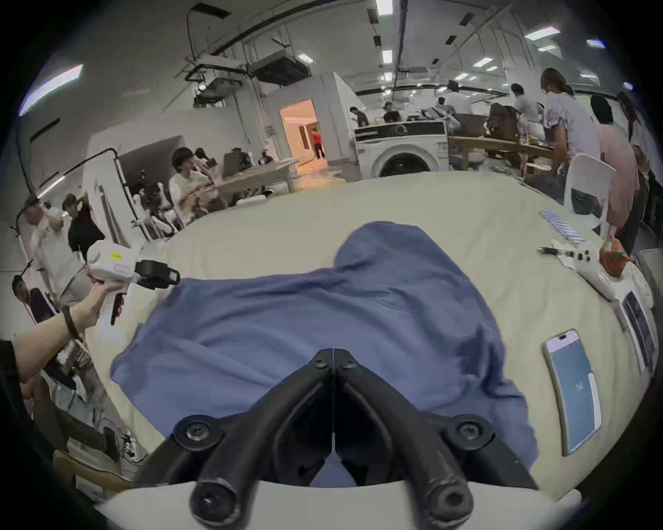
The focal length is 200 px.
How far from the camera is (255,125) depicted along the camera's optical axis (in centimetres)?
466.5

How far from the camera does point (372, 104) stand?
5.32 m

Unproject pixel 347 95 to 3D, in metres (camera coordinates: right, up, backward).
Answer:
(0.534, 5.613, -4.875)

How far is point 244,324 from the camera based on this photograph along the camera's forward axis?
10.19 inches

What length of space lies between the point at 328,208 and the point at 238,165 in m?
1.49

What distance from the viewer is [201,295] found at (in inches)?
13.74

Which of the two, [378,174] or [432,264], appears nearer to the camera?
[432,264]

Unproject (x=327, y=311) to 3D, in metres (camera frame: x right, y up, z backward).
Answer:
(-0.005, -0.060, -0.253)

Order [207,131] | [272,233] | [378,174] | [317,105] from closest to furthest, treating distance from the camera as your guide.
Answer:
[272,233] < [378,174] < [207,131] < [317,105]

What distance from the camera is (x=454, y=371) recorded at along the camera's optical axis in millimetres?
153

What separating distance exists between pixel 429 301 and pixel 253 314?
246 mm

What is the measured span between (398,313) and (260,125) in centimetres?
660.1

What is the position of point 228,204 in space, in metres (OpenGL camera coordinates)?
(-0.983, 0.581, -1.650)

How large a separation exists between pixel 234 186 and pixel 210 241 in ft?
2.48

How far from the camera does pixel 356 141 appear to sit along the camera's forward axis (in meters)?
1.07

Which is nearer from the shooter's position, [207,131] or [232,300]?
[232,300]

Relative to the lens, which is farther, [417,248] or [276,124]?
[276,124]

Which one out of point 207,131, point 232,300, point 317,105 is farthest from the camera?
point 317,105

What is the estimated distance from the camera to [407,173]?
1.13m

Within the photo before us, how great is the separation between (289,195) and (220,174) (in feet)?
2.35

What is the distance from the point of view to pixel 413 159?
3.484 feet

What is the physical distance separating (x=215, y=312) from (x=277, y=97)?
695.9cm

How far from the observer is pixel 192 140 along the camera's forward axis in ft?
11.31
